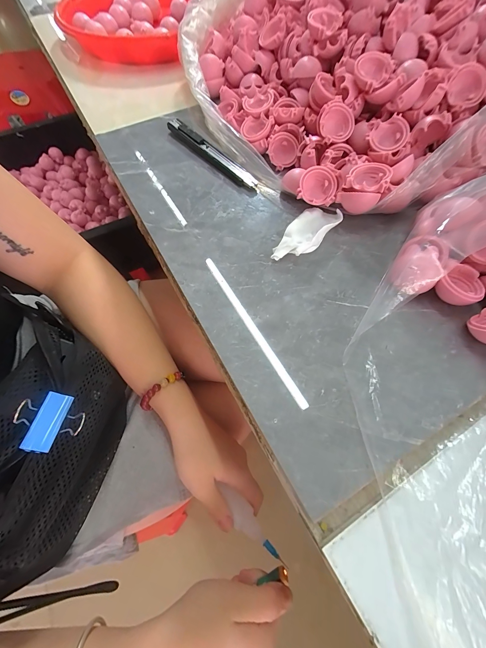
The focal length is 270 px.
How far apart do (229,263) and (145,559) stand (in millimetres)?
849

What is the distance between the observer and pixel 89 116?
30.9 cm

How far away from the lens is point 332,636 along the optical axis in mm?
633

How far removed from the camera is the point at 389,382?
166 millimetres

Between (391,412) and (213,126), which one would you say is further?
(213,126)

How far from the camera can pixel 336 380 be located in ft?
0.546

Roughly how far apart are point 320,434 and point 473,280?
5.93 inches

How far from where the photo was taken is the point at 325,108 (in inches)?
8.83

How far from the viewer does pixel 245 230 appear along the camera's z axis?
0.744 feet

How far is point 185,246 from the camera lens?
218 mm

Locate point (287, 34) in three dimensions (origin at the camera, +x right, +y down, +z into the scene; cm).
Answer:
(4.5, -29.1, 26.9)

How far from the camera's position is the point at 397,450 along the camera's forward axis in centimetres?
14.8

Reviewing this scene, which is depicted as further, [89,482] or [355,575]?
[89,482]

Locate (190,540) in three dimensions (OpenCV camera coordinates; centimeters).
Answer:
(-14.4, 59.3, 73.2)

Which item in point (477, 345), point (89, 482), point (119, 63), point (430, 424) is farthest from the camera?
point (119, 63)

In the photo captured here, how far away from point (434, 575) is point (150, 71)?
0.543 m

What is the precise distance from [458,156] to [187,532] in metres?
0.952

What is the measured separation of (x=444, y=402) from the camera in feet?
0.525

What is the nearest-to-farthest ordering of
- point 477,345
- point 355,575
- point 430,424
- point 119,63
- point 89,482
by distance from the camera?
point 355,575 < point 430,424 < point 477,345 < point 89,482 < point 119,63

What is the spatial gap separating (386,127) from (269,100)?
0.109m

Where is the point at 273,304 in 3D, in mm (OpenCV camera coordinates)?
(22, -14, 192)

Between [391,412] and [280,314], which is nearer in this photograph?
[391,412]

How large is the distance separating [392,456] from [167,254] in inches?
8.03
